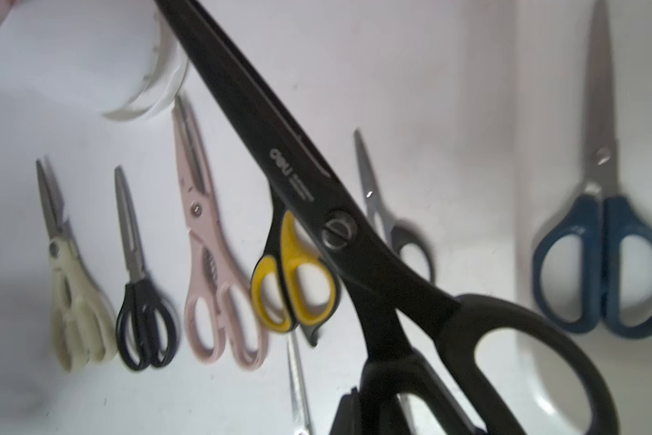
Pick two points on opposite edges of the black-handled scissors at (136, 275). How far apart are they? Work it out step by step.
Physical size ~ 16.6 cm
Edges: (120, 167), (151, 365)
Apparent size = sqrt((151 - 120)**2 + (365 - 167)**2) = 200 px
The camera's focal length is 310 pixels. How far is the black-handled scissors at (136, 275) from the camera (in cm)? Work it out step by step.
Depth = focal length * physical size / apparent size = 310 * 16.6 / 200 = 25.7 cm
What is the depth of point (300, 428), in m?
0.235
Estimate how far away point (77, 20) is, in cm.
18.0
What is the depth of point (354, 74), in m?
0.211
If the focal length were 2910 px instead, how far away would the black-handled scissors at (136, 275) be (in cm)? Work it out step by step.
Depth = focal length * physical size / apparent size = 2910 * 16.6 / 200 = 241.5 cm
